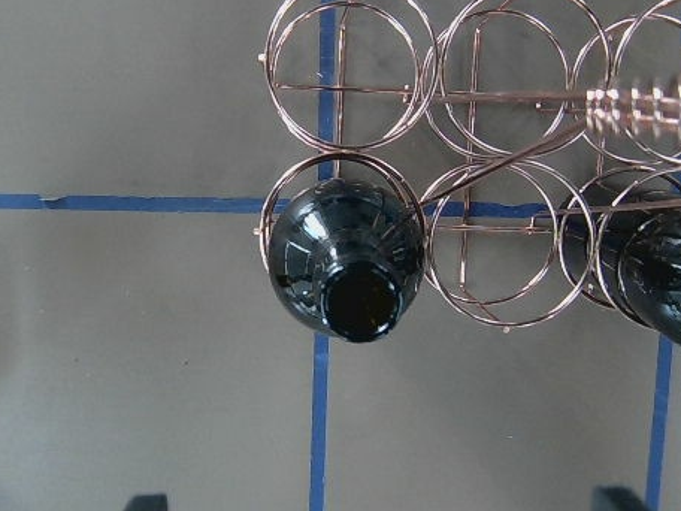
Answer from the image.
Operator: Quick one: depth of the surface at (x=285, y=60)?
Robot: 45.0cm.
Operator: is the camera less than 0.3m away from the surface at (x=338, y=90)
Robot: No.
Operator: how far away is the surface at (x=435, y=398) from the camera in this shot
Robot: 48.1cm.
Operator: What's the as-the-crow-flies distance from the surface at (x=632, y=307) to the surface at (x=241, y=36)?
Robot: 28.7cm.
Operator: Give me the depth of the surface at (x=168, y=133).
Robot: 45.4cm.
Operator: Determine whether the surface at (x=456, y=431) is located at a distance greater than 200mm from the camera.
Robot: Yes.
